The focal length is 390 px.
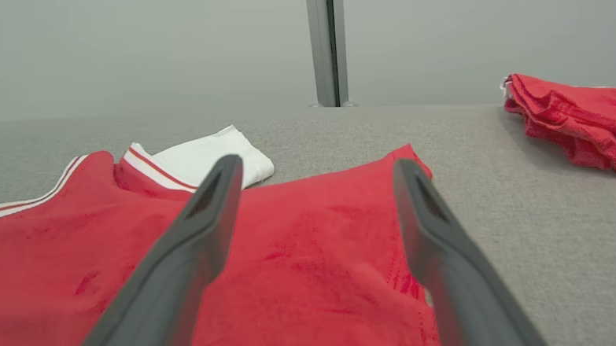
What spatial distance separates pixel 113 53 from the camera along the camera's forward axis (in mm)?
795

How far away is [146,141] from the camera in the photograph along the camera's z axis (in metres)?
0.432

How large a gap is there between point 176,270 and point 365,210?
17.8 centimetres

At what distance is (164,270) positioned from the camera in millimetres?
72

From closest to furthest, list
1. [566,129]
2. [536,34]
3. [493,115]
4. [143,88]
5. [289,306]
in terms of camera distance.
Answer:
[289,306] < [566,129] < [493,115] < [536,34] < [143,88]

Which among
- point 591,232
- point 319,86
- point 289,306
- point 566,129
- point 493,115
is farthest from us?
point 319,86

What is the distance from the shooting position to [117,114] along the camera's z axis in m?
0.883

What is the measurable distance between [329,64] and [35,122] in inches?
19.01

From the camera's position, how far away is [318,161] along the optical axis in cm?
34.5

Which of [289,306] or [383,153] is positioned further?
[383,153]

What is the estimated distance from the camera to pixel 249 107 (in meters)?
0.801

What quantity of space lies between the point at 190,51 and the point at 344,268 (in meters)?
0.676

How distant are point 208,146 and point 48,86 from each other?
2.369ft

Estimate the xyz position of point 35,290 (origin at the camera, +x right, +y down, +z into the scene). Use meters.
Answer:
(-0.160, 0.069, 0.231)

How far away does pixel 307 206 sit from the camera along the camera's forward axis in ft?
0.775

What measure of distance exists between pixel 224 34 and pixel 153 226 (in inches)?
22.68

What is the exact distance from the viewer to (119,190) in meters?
0.292

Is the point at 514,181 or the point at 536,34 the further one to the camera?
the point at 536,34

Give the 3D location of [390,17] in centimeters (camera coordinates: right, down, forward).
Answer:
(14.4, -27.3, 65.0)

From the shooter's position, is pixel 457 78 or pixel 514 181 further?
pixel 457 78

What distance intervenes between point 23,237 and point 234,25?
555 millimetres

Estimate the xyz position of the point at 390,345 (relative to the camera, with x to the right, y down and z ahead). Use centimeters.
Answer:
(3.7, 7.7, 17.6)

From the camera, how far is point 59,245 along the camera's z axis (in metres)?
0.253
